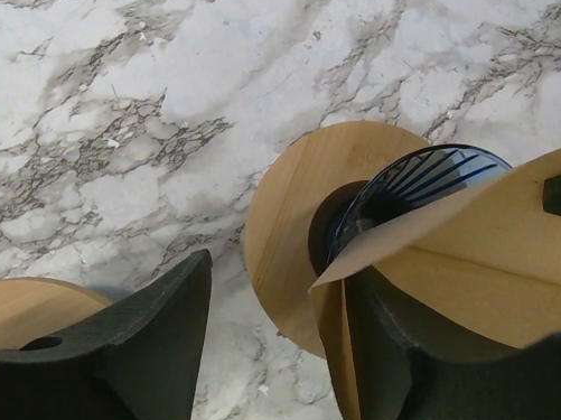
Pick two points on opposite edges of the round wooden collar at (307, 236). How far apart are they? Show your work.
True span ~ 10.4 cm
Opposite edges: (269, 315), (364, 122)
Span in pixels = sqrt((364 - 269)**2 + (315 - 122)**2) = 215 px
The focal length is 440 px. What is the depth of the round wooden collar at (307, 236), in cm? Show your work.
Depth = focal length * true span / span in pixels = 440 * 10.4 / 215 = 21.3 cm
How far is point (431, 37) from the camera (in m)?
0.38
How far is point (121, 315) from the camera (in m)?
0.09
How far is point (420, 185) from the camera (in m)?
0.17
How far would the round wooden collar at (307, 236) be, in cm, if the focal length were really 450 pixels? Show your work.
Depth = focal length * true span / span in pixels = 450 * 10.4 / 215 = 21.8 cm
